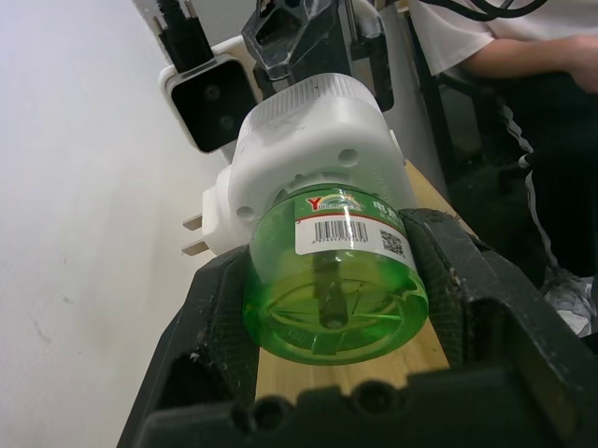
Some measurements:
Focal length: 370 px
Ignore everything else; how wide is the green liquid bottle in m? Roughly 0.038 m
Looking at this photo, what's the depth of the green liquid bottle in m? Roughly 0.077 m
